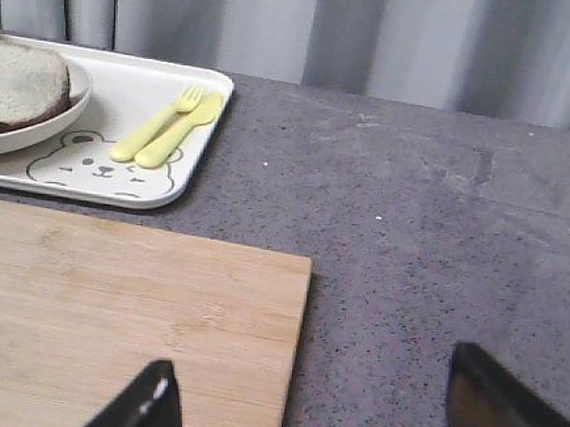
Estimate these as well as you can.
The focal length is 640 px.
Could you estimate how far the surface at column 514, row 101 is from the camera? No need to be exact.
Answer:
29 in, roughly.
What is the Euclidean distance between the surface at column 457, row 45 and the surface at column 414, row 333? No need to be exact.
Answer:
Straight line: 16 in.
What is the depth value of the surface at column 457, row 45? No need to be exact.
Answer:
About 28 in from the camera.
depth of the surface at column 299, row 62
No need to be exact.
Answer:
I'd say 29 in.
Estimate how far the surface at column 104, row 46 lies from the surface at column 299, row 62 in the physical scene. No need to be exact.
Answer:
Looks like 9 in.
What's the spatial distance between the surface at column 514, row 101 and the surface at column 421, row 274? No need to be exact.
Answer:
About 14 in apart.
